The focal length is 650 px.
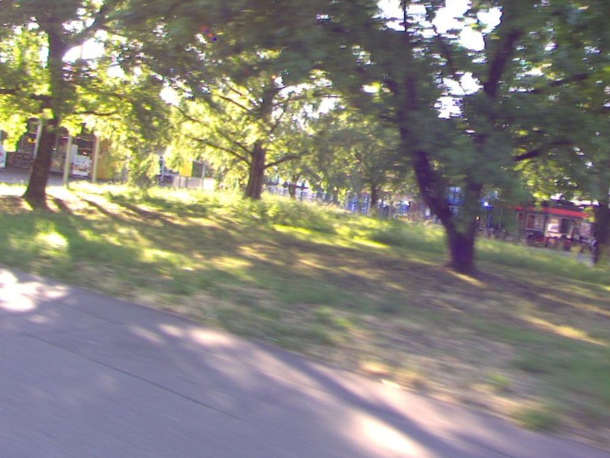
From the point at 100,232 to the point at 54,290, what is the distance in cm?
556

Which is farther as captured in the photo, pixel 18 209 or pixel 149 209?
pixel 149 209

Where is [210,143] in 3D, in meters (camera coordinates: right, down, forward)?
(-4.12, -3.66, 29.12)

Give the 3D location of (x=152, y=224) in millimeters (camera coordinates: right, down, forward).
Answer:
(-3563, -101, 15784)

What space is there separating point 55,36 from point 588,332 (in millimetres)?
14214

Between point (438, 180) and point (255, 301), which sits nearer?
point (255, 301)

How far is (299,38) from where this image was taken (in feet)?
24.7

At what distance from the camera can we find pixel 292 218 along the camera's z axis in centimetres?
1979

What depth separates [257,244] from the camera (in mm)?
14231

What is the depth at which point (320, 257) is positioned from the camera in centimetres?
1288

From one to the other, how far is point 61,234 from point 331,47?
5575 millimetres

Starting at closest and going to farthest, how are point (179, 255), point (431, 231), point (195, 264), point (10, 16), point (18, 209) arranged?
point (195, 264), point (179, 255), point (10, 16), point (18, 209), point (431, 231)

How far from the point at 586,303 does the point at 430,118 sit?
391cm

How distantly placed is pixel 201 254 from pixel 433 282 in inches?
158

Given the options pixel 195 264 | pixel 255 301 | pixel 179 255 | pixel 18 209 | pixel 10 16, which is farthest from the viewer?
pixel 18 209

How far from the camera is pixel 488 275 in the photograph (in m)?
11.6

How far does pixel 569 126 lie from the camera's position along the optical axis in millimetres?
9680

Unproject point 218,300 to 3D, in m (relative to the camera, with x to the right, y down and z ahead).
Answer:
(-0.95, 0.76, 7.36)

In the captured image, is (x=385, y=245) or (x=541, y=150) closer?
(x=541, y=150)

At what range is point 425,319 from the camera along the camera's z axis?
7.24 m

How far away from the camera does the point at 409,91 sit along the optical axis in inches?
405

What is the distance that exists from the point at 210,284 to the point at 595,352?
4.42 meters

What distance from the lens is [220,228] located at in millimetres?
16385
